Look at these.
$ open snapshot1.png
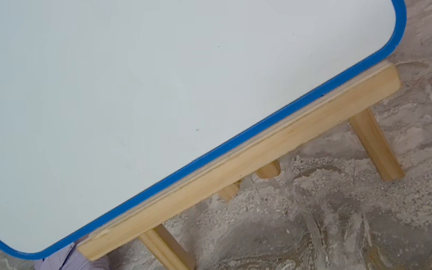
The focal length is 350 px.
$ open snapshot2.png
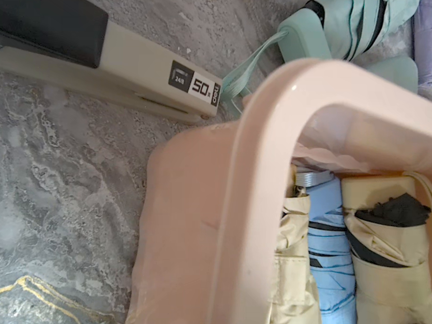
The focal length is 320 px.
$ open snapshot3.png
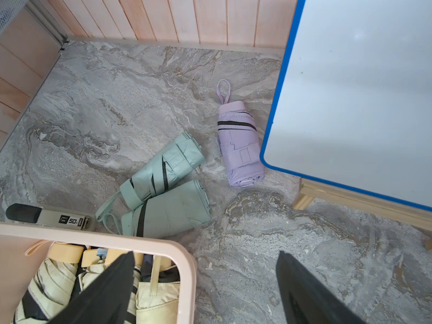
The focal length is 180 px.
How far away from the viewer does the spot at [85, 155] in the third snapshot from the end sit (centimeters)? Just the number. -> 24.3
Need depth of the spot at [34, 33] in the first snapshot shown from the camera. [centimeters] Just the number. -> 20.8
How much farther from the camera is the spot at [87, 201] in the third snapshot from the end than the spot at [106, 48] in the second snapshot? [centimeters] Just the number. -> 11.3
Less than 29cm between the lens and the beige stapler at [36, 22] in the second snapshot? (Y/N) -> Y.
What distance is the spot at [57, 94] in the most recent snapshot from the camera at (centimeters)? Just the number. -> 48.5
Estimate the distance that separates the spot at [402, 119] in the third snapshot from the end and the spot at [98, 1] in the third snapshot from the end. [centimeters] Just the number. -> 21.1
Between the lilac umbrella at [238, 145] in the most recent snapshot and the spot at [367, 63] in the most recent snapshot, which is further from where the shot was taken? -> lilac umbrella at [238, 145] in the most recent snapshot
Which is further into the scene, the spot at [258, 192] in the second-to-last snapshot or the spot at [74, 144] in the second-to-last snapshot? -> spot at [74, 144] in the second-to-last snapshot
